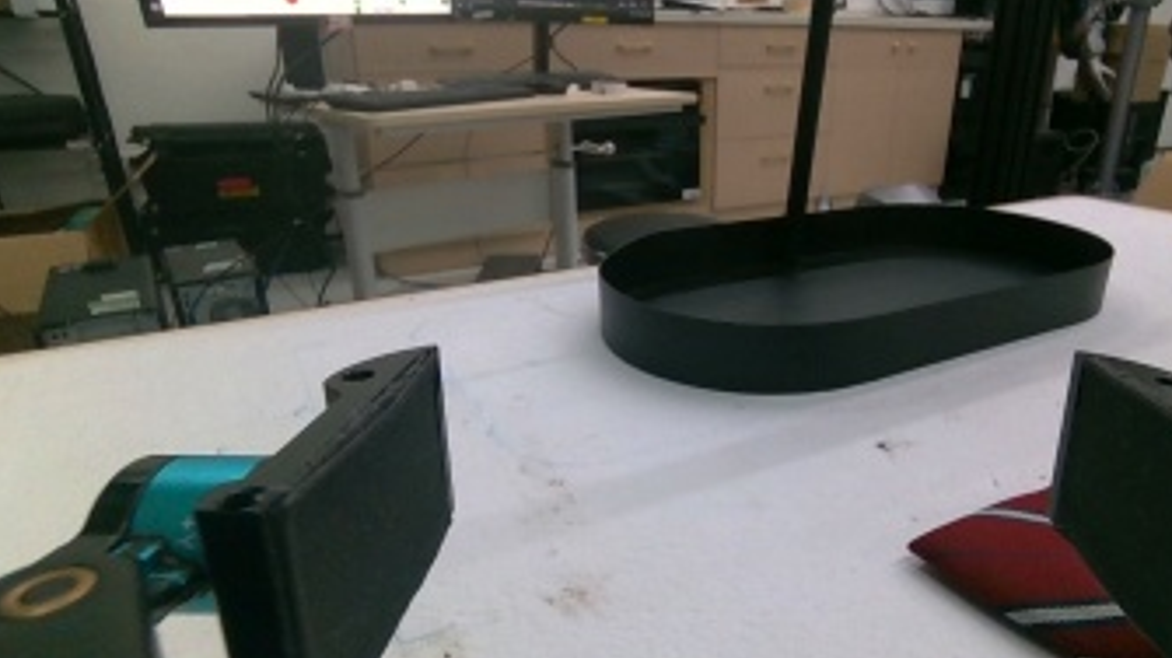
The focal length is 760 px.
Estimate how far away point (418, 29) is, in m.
2.329
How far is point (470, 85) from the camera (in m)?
1.652
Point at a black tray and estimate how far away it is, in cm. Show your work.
Position in the image: (816, 302)
Edges: (602, 326), (1106, 268)
Span in the image = sqrt((1106 - 602)^2 + (326 - 268)^2) = 507 px
Physical span: about 25.3 cm
Depth = focal length * physical span / span in the image = 760 * 25.3 / 507 = 37.9 cm
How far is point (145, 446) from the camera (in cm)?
26.6
